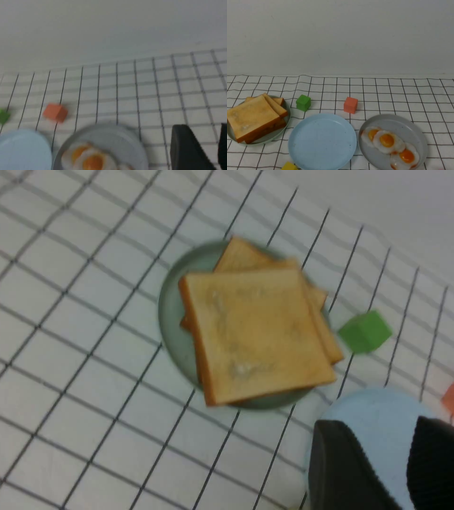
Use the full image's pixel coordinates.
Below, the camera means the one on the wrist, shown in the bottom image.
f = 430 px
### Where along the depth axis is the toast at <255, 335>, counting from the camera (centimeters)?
About 37.9 cm.

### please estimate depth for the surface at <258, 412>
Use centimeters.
About 41.8 cm.

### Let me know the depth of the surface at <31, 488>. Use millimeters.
About 322 mm.

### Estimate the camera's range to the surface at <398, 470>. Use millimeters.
About 464 mm.

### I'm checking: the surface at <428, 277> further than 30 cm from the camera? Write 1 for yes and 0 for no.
1

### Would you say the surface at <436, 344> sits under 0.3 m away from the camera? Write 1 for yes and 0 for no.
0

